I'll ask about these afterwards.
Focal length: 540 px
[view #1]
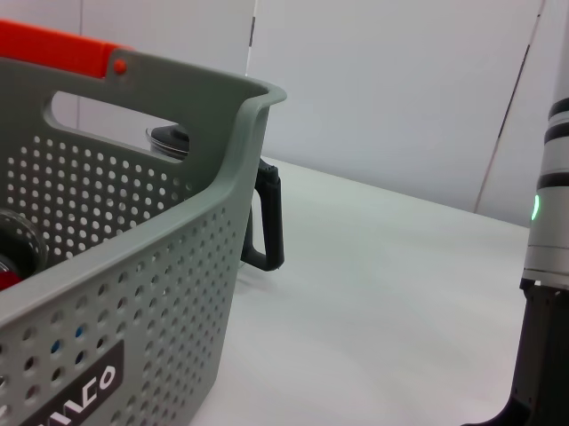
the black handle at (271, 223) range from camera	17.9 in
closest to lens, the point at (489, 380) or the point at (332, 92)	The point at (489, 380)
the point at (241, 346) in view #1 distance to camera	15.8 in
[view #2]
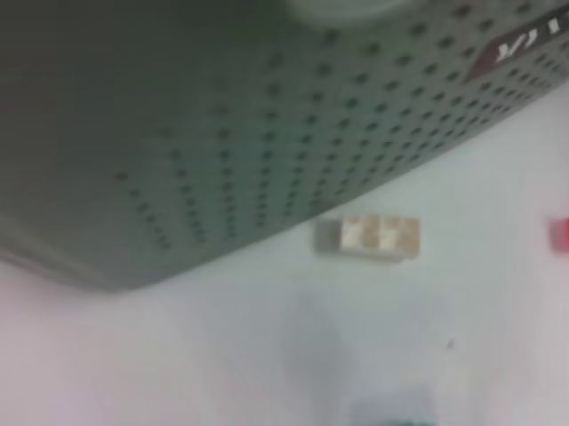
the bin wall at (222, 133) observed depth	4.1 in
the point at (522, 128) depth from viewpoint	9.8 in
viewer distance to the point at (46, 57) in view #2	2.6 in
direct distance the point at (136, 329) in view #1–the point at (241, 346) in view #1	8.0 in
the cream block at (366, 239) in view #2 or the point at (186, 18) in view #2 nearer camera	The point at (186, 18) in view #2
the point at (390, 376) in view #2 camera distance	8.4 in
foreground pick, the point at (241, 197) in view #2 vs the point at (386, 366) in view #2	The point at (241, 197) in view #2
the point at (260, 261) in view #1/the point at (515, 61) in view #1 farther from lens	The point at (515, 61) in view #1
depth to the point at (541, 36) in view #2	5.6 in
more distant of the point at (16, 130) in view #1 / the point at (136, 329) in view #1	The point at (16, 130) in view #1
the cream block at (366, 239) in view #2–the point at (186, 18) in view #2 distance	6.2 in
